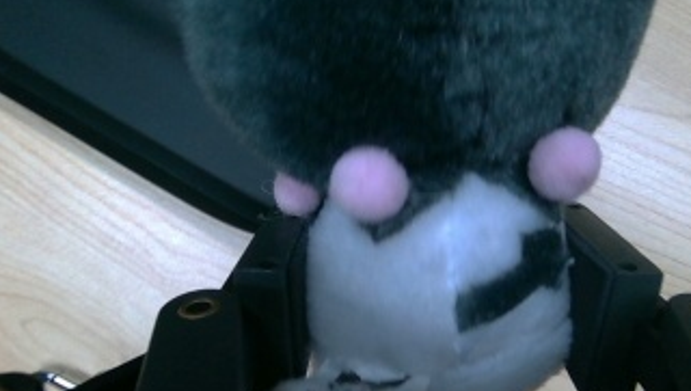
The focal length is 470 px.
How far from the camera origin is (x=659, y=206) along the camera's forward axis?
185 mm

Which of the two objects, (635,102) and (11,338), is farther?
(11,338)

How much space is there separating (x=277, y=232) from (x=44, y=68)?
0.647 ft

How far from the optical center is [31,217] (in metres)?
0.225

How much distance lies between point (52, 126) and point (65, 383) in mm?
116

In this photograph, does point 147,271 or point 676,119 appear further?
point 147,271

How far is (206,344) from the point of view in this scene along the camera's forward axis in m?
0.064

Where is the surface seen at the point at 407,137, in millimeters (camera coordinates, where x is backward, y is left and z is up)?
(-71, -9, 9)

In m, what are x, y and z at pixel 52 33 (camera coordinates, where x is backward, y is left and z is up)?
(-0.227, 0.132, 0.073)

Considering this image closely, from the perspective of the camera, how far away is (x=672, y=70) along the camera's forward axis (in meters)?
0.187

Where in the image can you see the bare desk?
(26,221)

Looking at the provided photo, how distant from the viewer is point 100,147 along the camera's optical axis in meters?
0.221

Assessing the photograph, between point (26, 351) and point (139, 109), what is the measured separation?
121 mm

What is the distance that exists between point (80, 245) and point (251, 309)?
17.8 cm

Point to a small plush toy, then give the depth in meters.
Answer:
(426, 147), 0.072 meters

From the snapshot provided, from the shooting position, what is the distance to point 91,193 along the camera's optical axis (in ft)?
0.726

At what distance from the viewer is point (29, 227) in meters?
0.225

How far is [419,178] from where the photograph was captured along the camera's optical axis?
7.4 cm

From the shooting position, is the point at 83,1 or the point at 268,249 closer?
the point at 268,249
